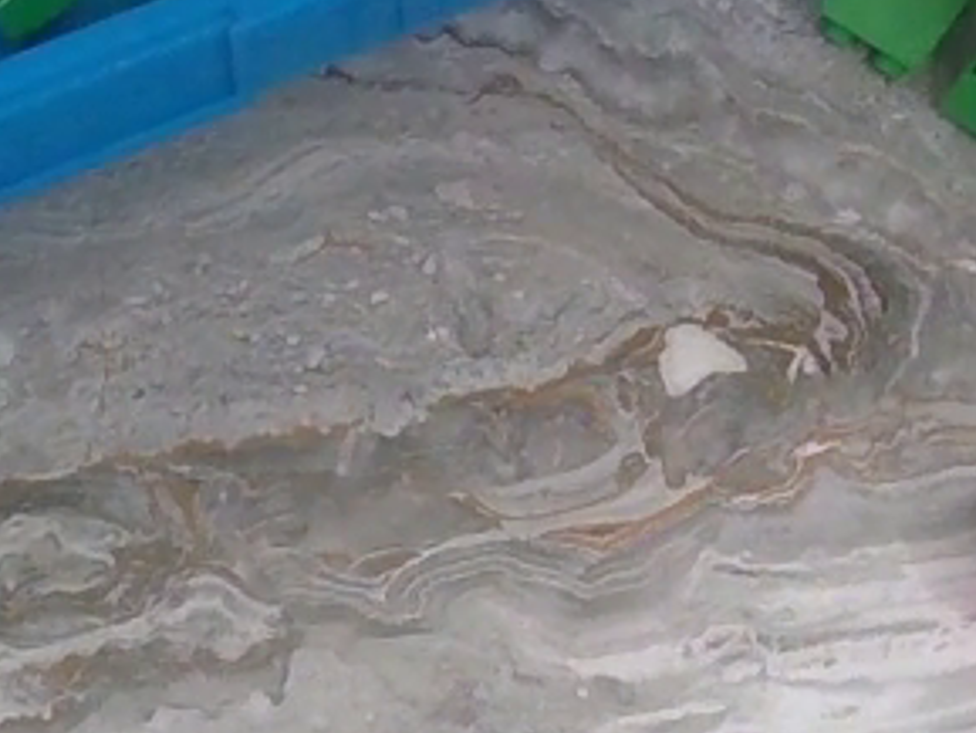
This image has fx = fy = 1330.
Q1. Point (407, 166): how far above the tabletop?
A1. About 0.0 cm.

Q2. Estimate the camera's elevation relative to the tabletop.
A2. About 32.4 cm.

